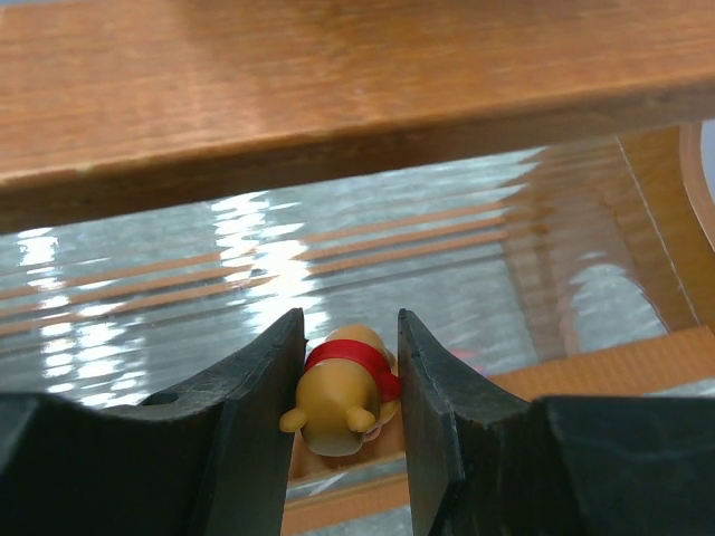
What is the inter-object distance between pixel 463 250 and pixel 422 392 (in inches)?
11.13

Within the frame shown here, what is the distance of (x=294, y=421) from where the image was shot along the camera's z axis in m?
0.10

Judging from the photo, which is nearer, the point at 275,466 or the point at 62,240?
the point at 275,466

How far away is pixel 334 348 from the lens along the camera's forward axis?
0.398 ft

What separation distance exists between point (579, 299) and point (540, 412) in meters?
0.33

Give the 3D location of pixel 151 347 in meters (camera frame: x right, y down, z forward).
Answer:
(-0.154, 0.059, 0.313)

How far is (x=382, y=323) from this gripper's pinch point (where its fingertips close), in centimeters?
18.3

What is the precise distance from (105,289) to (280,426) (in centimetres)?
28.4

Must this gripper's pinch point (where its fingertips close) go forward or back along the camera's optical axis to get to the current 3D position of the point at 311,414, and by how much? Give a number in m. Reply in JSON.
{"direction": "back", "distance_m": 0.043}

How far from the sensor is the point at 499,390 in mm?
81

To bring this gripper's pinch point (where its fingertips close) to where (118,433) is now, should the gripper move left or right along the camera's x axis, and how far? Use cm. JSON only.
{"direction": "left", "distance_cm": 1.9}

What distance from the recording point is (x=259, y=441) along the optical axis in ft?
0.28

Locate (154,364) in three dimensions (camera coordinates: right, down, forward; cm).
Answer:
(-15.0, 7.0, 31.0)

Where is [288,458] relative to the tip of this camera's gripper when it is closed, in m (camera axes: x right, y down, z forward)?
(-0.015, 0.033, -0.032)

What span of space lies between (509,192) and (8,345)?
40.2 centimetres

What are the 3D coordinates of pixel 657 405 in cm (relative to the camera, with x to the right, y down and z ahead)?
(2.2, 1.1, 3.3)

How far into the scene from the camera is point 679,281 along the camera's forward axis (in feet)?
0.63

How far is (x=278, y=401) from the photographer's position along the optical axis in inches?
4.03

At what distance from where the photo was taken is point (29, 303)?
0.32 m

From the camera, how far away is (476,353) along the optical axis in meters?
0.33

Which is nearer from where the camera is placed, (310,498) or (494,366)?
(310,498)

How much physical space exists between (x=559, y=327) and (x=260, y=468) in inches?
11.28

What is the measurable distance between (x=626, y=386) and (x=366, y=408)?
0.12 meters

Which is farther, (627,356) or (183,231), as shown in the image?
(183,231)

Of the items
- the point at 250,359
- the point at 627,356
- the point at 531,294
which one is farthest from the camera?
the point at 531,294

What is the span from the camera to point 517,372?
0.17 meters

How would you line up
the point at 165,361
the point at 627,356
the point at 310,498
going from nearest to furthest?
the point at 627,356
the point at 310,498
the point at 165,361
